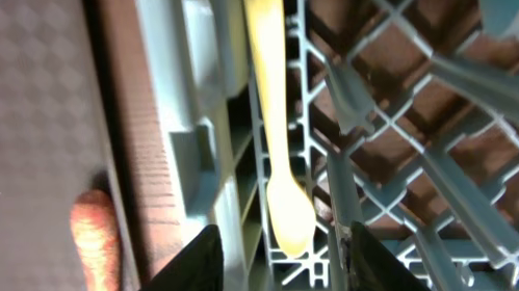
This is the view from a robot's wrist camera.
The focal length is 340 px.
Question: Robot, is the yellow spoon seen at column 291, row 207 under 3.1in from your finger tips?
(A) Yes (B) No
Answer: (B) No

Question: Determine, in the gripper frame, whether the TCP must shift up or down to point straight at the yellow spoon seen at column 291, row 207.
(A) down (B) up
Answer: (A) down

